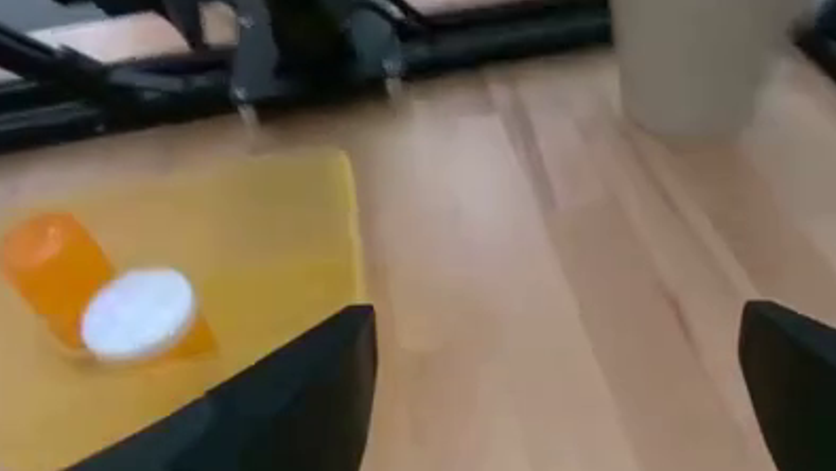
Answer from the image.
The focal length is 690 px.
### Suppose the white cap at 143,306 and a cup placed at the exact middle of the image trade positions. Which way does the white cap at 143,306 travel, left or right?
right

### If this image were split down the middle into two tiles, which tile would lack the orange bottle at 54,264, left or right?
right

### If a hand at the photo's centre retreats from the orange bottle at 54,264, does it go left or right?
right

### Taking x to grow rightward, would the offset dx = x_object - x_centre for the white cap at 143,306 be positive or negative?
negative

